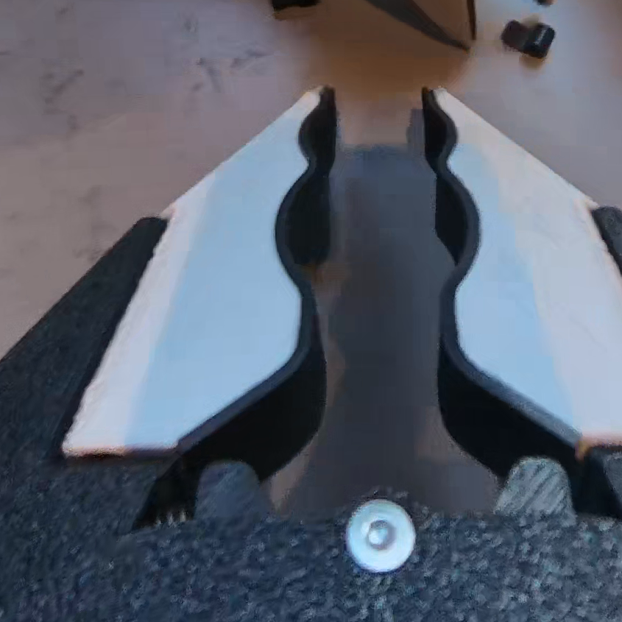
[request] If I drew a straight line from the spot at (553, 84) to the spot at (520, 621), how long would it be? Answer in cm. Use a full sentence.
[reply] The straight-line distance between the spot at (553, 84) and the spot at (520, 621) is 15.7 cm.
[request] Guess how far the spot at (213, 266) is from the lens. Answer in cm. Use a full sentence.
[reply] From where the picture was taken, the spot at (213, 266) is about 8.9 cm away.
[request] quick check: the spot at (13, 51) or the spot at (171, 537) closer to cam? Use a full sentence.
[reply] From the camera's viewpoint, the closer of the spot at (13, 51) and the spot at (171, 537) is the spot at (171, 537).
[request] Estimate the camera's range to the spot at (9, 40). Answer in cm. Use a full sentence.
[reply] The camera sees the spot at (9, 40) at a depth of 19.1 cm.
